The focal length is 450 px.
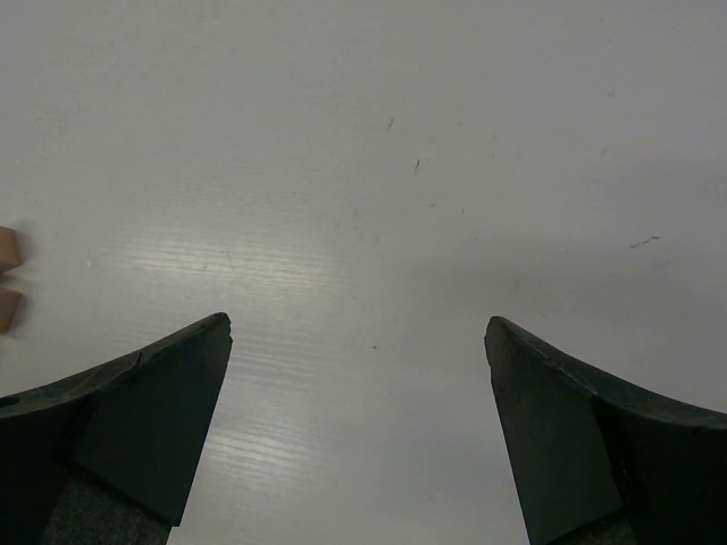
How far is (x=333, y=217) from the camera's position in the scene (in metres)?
0.30

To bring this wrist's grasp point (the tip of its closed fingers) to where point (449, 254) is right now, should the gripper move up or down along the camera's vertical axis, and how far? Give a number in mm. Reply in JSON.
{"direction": "up", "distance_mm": 28}

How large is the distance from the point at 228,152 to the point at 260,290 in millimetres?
102

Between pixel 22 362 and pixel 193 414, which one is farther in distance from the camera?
pixel 22 362

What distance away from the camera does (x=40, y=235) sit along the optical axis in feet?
1.06

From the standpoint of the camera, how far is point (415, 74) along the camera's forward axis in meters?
0.31

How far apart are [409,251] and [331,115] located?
0.11 m

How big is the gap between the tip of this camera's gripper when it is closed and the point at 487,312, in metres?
0.15

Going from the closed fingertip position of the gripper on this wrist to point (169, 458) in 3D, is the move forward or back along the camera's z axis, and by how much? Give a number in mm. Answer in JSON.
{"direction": "back", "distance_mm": 42}

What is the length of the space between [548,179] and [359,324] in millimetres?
152

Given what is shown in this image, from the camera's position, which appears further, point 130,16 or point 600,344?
point 130,16

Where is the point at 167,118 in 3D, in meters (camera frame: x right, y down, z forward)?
(-0.151, -0.111, 0.326)

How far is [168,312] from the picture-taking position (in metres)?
0.30

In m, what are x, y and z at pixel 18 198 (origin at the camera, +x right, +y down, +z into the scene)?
(-0.265, -0.054, 0.331)

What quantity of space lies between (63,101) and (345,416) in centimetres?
31.8

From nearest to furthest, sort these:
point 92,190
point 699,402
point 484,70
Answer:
point 699,402 < point 484,70 < point 92,190

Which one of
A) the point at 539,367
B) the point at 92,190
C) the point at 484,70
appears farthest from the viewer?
the point at 92,190

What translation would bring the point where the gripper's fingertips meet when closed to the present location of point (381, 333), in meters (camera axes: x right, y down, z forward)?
(0.011, 0.021, 0.133)

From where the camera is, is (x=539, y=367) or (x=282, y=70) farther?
(x=282, y=70)

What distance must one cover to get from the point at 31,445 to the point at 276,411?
8.95 inches

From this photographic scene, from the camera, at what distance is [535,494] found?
104 mm

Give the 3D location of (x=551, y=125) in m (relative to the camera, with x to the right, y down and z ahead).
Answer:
(0.117, -0.094, 0.290)

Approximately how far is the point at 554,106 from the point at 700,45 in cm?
10.0

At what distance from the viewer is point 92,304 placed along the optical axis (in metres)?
0.31

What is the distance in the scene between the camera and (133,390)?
3.59 inches

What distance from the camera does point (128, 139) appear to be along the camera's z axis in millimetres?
327

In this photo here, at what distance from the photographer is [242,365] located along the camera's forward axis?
0.29 meters
